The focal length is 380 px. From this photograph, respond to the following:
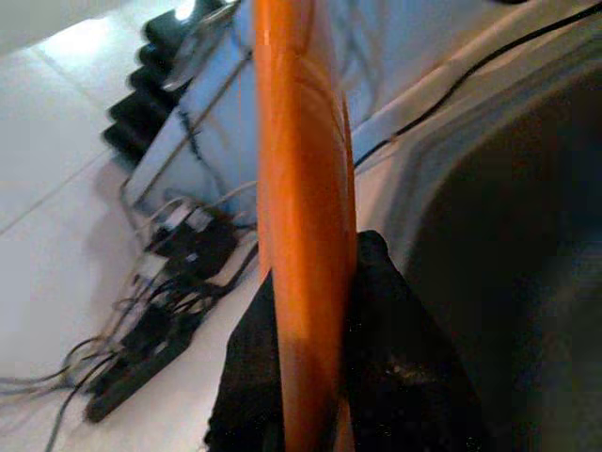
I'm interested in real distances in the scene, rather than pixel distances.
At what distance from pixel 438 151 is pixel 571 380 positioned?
22.0 cm

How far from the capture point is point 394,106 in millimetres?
444

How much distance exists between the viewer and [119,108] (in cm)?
71.8

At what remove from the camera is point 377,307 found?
0.065 meters

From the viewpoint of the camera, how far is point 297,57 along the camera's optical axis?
0.066 metres

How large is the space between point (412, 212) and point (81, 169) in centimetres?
76.3

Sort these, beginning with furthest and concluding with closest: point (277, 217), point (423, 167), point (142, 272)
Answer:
point (142, 272), point (423, 167), point (277, 217)

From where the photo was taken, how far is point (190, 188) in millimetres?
718

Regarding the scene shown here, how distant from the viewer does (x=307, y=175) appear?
0.061 m

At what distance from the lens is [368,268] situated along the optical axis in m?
0.074

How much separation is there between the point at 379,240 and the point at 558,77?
0.299 meters

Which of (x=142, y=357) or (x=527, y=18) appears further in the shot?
(x=142, y=357)

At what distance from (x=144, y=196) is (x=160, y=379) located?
1.382 feet

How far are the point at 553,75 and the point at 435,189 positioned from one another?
0.416ft

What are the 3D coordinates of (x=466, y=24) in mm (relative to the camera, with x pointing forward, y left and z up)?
(364, -160, 191)

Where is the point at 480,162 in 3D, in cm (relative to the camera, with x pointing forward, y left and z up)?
(32.4, -15.4, 5.0)

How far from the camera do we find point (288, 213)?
6.0cm

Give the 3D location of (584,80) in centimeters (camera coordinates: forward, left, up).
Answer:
(27.8, -21.0, 10.4)

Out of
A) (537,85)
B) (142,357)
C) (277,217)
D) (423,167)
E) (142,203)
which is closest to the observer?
(277,217)

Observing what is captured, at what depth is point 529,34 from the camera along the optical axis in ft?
1.117

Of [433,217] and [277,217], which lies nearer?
[277,217]

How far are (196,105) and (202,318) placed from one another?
0.312m
